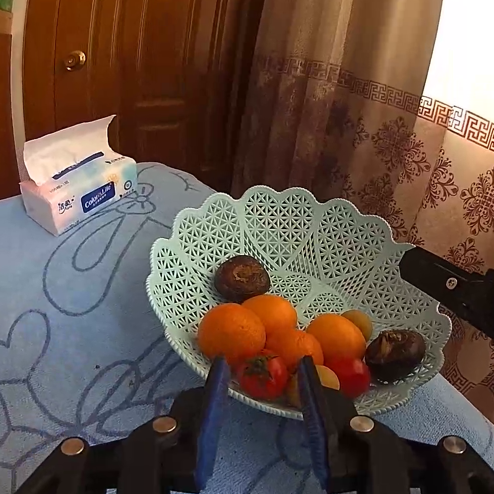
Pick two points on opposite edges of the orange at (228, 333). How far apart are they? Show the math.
Actual span ≈ 3.9 cm
Endpoints: (199, 325), (264, 343)
Span in pixels = √((264 − 199)² + (343 − 325)²) = 67 px
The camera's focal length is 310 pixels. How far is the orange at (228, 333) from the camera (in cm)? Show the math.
Distance = focal length × actual span ÷ span in pixels = 310 × 3.9 ÷ 67 = 18.0 cm
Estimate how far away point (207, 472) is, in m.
0.073
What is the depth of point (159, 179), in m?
0.392
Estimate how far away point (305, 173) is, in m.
0.759
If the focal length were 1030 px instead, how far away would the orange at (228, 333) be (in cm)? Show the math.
Distance = focal length × actual span ÷ span in pixels = 1030 × 3.9 ÷ 67 = 60.0 cm
